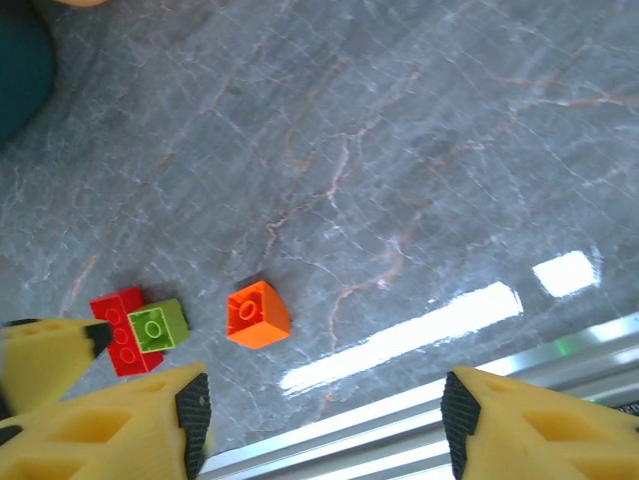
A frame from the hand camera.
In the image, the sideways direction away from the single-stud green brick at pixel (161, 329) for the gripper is right.
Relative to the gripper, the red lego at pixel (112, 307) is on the left.
